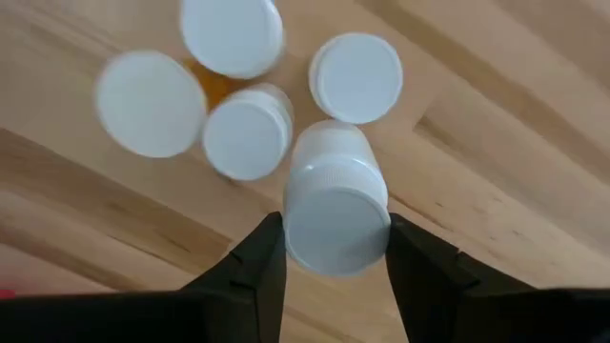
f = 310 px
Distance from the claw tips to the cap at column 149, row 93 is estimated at 9 centimetres.
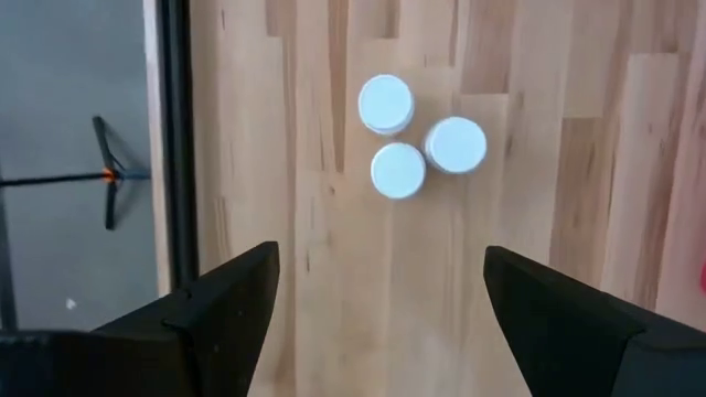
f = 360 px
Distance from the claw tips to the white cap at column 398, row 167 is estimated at 14 centimetres.
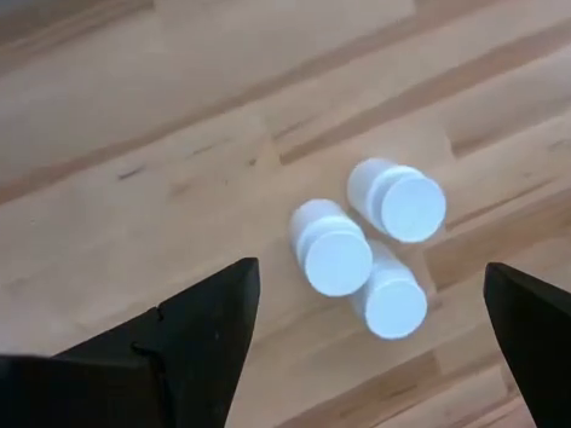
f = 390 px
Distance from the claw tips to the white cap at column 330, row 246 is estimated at 9 centimetres.
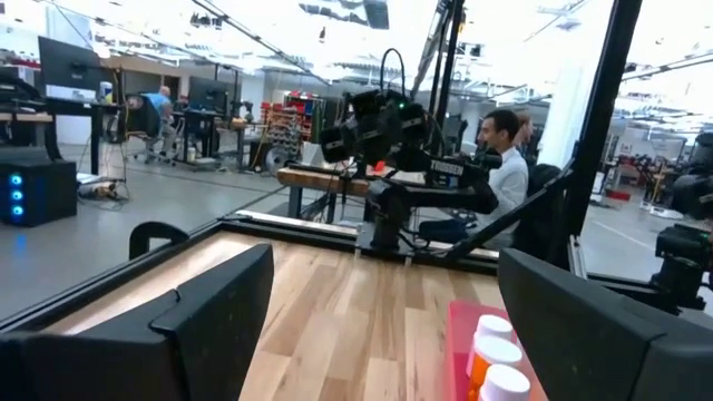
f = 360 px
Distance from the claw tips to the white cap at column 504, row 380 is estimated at 27 centimetres.
